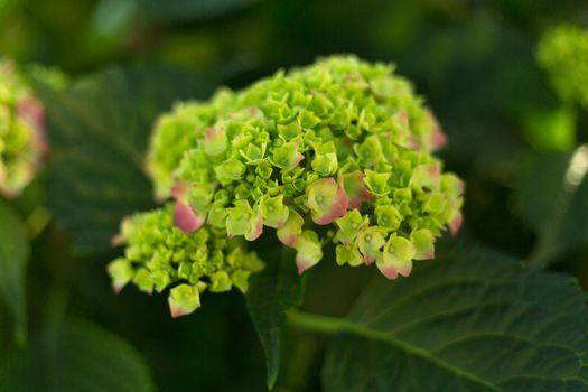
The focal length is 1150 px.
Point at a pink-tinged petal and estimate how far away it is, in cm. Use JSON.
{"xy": [326, 201], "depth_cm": 33.6}
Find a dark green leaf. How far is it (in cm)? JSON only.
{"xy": [106, 148], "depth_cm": 46.7}
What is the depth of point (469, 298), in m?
0.39
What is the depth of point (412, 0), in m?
0.61
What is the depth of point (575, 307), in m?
0.37
